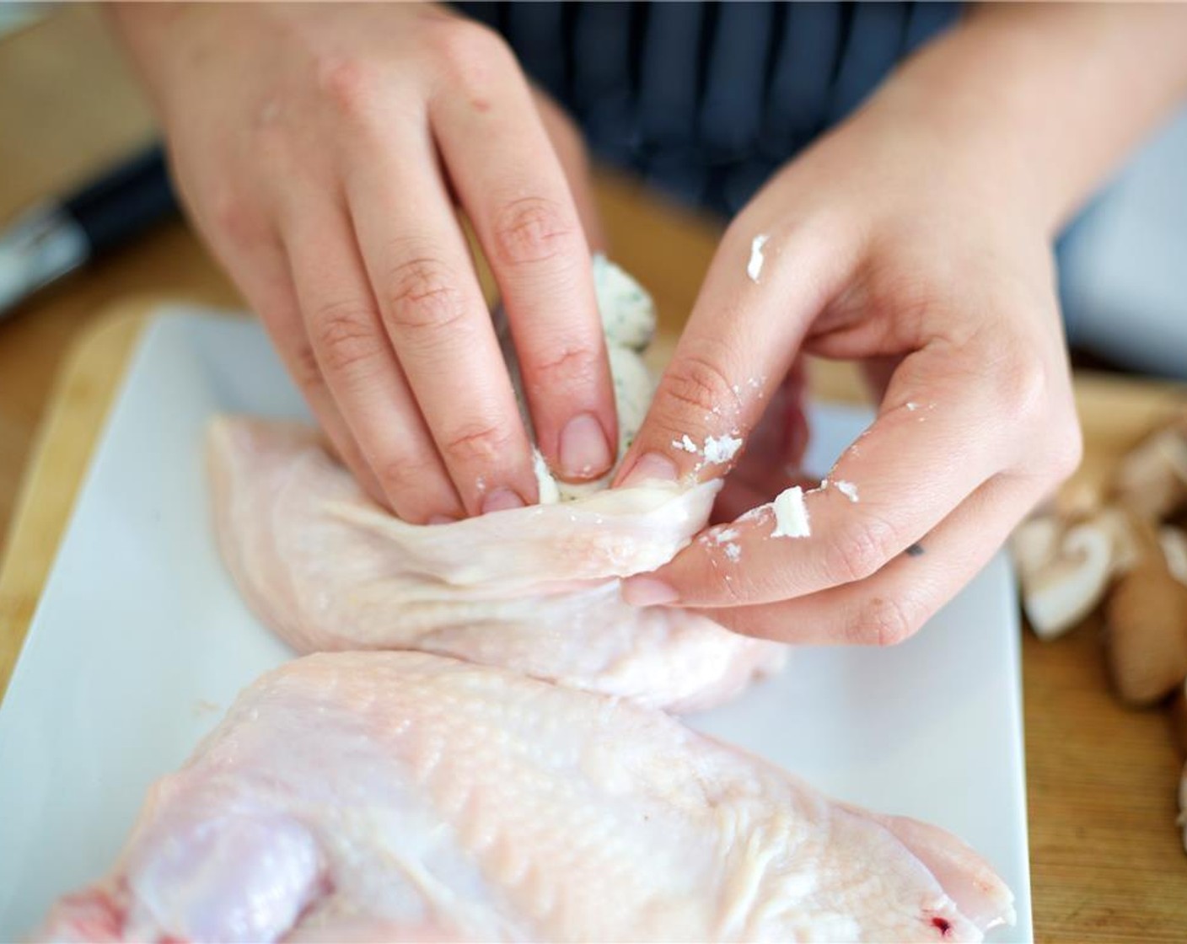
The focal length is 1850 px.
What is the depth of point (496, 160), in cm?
49.1
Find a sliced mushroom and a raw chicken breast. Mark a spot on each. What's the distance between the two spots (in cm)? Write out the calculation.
Sliced mushroom: pixel (1061, 571), depth ~ 55.9 cm
Raw chicken breast: pixel (470, 575), depth ~ 49.1 cm
Offset in the image plane ~ 17.4 cm
Depth offset = 55.9 - 49.1 = 6.8 cm
Straight-line distance = sqrt(offset in the image plane**2 + depth offset**2) = sqrt(17.4**2 + 6.8**2) = 18.7 cm
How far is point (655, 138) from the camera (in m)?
0.713
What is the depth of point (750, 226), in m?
0.491
